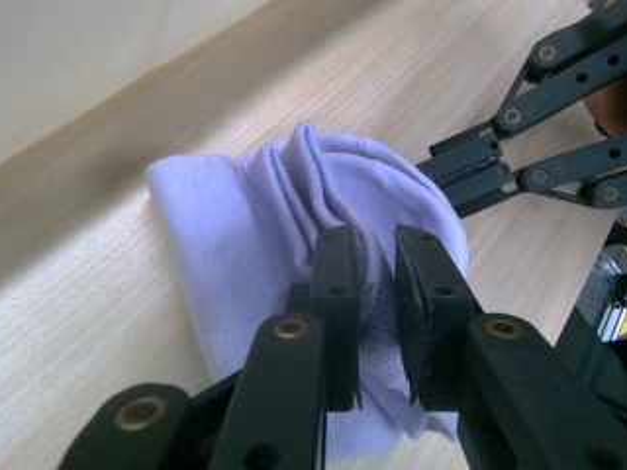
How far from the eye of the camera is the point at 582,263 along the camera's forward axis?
21.0 cm

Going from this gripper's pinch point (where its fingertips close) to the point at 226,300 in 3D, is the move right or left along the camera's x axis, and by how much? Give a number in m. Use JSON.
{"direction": "left", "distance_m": 0.037}

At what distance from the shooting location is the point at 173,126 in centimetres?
13.9

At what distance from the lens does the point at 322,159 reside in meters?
0.109

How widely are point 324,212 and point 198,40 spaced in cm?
7.4

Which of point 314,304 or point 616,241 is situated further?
point 616,241

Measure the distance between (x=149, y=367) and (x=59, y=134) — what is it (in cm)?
7.2

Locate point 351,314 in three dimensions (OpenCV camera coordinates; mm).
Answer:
(7, 14, 74)

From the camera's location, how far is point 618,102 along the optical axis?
0.141 meters

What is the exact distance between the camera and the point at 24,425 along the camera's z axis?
11.2 cm

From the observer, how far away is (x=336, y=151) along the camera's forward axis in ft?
0.382

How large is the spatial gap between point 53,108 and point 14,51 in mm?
30

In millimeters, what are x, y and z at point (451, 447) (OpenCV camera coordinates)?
(54, 83, 163)

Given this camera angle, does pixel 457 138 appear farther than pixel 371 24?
No

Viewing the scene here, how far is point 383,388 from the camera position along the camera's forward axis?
0.327ft

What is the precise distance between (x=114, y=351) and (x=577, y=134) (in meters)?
0.244

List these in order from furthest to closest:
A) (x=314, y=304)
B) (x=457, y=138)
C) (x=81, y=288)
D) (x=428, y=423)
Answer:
1. (x=457, y=138)
2. (x=81, y=288)
3. (x=428, y=423)
4. (x=314, y=304)

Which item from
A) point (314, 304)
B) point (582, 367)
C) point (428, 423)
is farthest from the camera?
point (582, 367)

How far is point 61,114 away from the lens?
113 millimetres

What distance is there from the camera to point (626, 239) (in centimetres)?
111.2

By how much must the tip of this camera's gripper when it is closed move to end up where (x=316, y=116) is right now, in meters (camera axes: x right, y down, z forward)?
(-0.014, -0.052, 0.049)

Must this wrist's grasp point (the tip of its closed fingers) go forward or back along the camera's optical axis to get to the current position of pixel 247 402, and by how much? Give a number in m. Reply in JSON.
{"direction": "back", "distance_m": 0.058}

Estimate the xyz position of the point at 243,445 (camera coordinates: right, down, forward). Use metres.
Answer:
(-0.008, 0.024, 0.049)

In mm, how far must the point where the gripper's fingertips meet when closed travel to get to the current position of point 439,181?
47

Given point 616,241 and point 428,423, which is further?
point 616,241

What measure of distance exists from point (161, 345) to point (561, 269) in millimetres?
185

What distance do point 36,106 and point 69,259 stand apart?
0.043 metres
